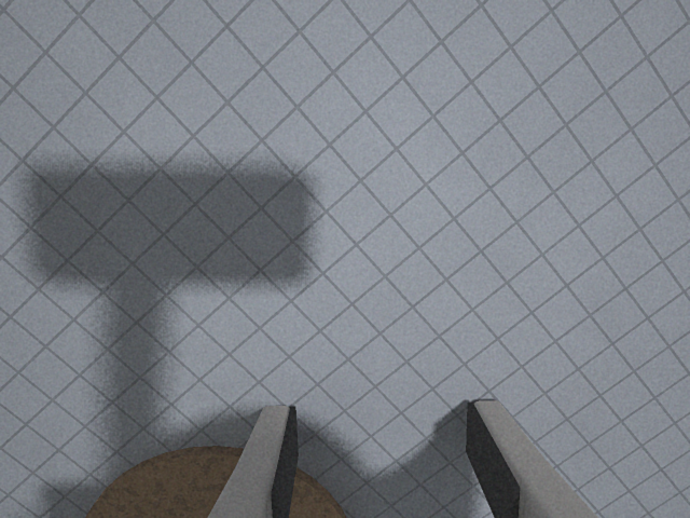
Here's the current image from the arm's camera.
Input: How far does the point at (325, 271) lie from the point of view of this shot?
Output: 12.8 cm
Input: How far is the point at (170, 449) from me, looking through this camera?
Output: 14.2 cm
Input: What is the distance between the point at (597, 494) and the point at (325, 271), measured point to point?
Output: 12.2 cm
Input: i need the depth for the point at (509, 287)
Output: 13.1 cm
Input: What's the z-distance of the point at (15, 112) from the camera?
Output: 11.5 cm
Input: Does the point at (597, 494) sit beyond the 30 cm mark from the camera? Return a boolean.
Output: false
